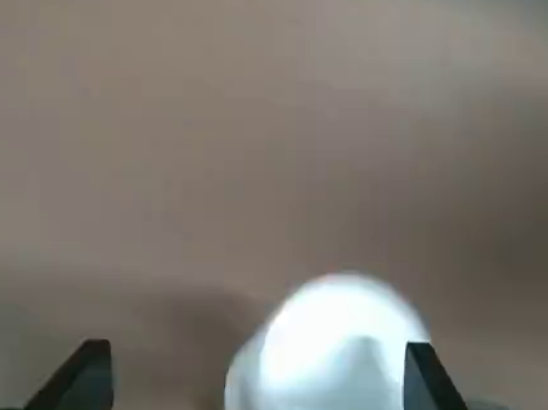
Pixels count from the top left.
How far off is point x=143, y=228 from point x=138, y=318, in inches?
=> around 2.5 in
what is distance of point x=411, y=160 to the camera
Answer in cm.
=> around 42.2 cm
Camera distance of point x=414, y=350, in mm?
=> around 132 mm
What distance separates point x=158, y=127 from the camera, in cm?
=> around 39.1 cm
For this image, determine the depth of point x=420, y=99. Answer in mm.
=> around 451 mm
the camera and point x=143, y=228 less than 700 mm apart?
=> yes
